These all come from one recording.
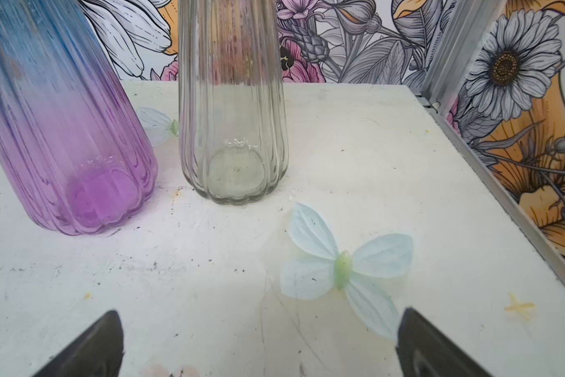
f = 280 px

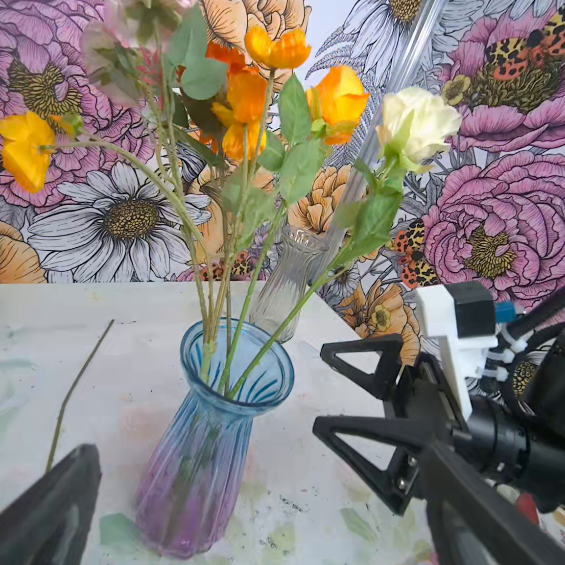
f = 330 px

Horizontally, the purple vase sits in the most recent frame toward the left.
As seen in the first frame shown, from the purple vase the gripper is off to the right.
